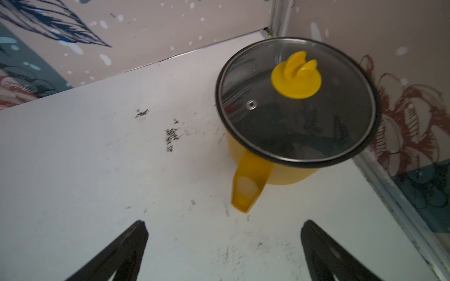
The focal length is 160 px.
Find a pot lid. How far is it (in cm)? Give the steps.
Pixel: (268, 121)
Edges: (218, 79), (378, 126)
Size in pixels = √((378 - 218)² + (126 - 79)²) = 167 px
Real size ≈ 17.2 cm
Depth = focal length · real size / size in pixels = 160 · 17.2 / 167 = 16.5 cm
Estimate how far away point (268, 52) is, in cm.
20.9
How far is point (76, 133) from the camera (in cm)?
32.6
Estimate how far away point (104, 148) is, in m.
0.305
